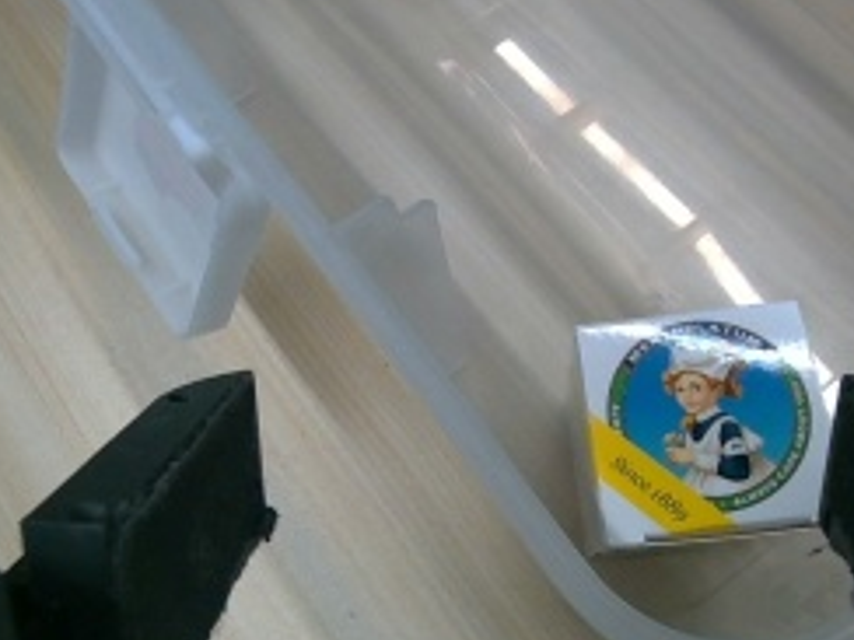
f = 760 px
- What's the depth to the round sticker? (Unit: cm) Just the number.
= 14.7
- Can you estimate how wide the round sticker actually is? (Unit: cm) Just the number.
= 3.7
